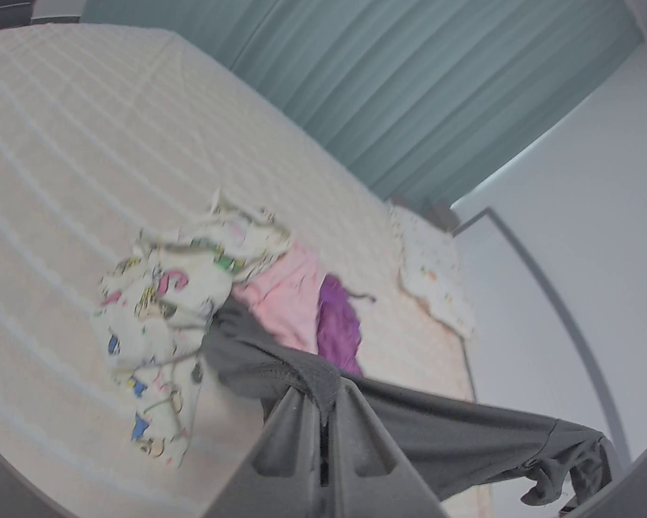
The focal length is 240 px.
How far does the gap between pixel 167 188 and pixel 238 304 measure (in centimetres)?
27.5

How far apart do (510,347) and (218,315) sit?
981mm

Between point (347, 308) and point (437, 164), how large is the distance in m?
1.456

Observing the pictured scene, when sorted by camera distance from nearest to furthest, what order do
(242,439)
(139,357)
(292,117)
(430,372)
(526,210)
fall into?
(139,357) < (242,439) < (430,372) < (526,210) < (292,117)

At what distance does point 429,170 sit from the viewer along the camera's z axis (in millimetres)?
1522

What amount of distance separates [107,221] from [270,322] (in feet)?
0.946

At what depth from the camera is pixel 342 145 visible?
1483 millimetres

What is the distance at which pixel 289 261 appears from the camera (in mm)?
385

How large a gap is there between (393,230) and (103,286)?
3.639 ft

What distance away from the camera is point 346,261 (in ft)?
2.250

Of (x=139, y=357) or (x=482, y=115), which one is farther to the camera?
(x=482, y=115)

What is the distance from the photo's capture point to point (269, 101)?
1.346 meters

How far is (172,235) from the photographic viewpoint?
277 mm

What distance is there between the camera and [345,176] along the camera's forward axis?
45.08 inches

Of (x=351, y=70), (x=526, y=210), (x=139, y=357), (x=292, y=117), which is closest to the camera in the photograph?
(x=139, y=357)

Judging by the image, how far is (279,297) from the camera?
1.155ft

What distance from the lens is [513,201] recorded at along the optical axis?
1.142 metres

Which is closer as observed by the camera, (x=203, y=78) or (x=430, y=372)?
(x=430, y=372)

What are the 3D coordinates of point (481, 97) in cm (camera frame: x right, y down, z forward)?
(95.8, -98.0, 114.2)

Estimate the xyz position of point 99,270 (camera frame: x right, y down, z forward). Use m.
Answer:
(-0.293, 0.016, 0.246)

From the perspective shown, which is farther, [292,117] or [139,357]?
[292,117]

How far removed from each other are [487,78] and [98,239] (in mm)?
1843

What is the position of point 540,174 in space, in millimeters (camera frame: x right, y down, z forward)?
(1245, -483, 1062)
